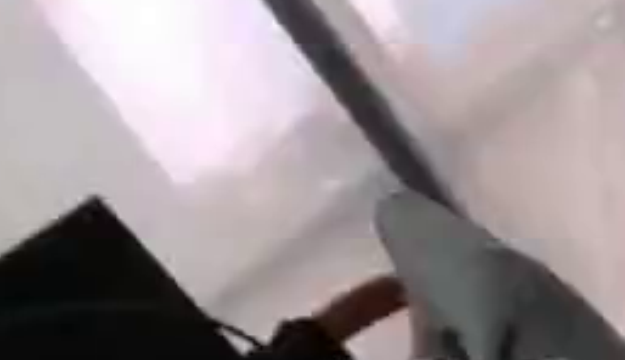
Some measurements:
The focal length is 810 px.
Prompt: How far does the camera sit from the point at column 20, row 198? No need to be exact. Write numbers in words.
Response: Two hundred sixteen centimetres.

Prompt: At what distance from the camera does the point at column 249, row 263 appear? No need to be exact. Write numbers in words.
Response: Two hundred four centimetres.

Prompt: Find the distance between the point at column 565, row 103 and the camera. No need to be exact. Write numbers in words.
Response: One hundred sixty-seven centimetres.

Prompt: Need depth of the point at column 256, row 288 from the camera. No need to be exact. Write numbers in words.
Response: Two hundred five centimetres.

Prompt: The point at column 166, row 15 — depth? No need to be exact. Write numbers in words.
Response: One hundred ninety-two centimetres.

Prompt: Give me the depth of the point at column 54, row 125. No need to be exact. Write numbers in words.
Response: Two hundred eight centimetres.

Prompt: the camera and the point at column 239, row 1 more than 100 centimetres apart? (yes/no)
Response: Yes.

